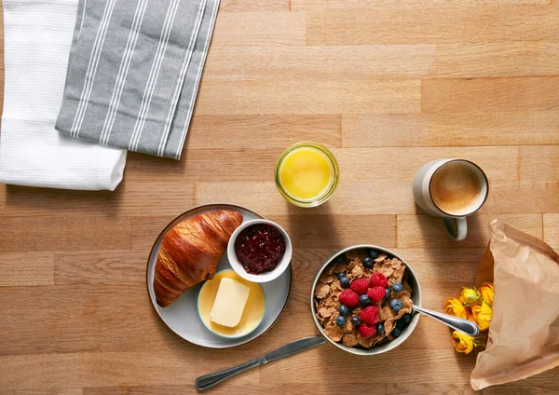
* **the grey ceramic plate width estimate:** 20.4 centimetres
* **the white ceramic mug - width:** 9.9 centimetres
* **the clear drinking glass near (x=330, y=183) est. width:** 8.6 centimetres
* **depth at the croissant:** 101.8 centimetres
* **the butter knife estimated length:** 19.8 centimetres
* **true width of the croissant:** 8.5 centimetres
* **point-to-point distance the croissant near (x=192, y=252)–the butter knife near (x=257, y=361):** 19.3 centimetres
